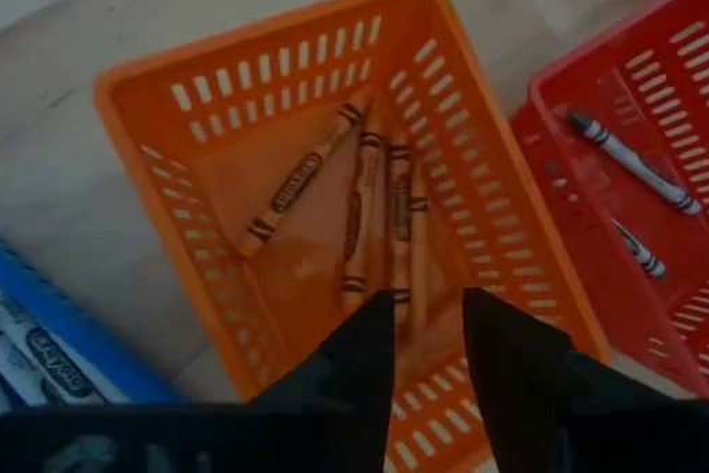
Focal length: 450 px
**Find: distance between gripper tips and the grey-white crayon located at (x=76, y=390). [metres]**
0.124

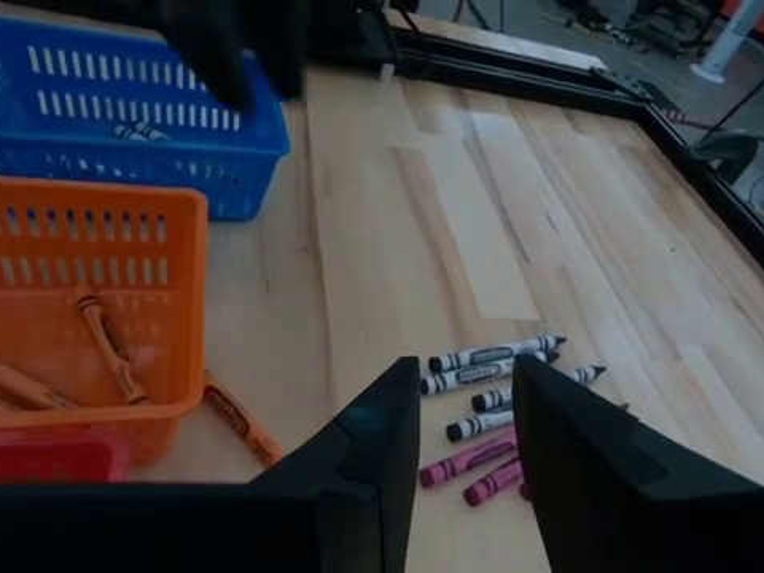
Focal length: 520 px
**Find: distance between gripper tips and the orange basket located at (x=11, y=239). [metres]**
0.218

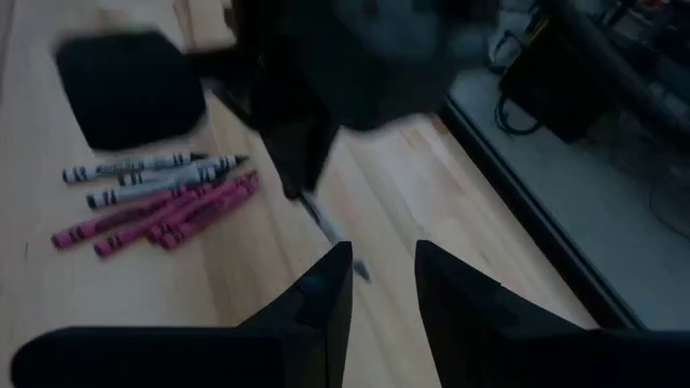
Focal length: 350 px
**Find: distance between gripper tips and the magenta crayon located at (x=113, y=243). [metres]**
0.183

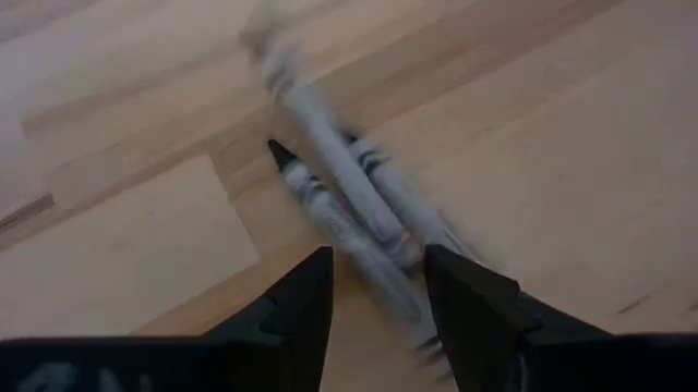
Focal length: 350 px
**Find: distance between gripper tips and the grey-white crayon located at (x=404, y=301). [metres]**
0.015

